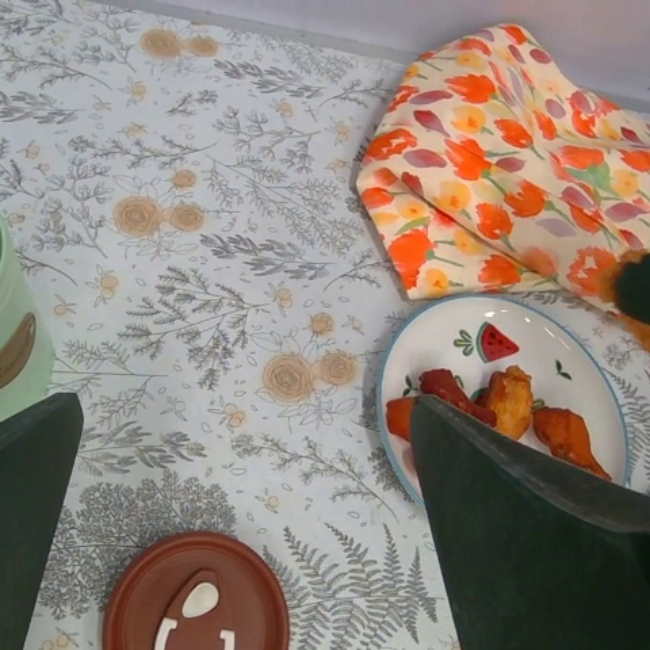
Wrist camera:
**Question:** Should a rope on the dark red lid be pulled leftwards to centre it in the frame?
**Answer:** No

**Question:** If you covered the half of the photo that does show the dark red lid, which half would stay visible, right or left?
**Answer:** Right

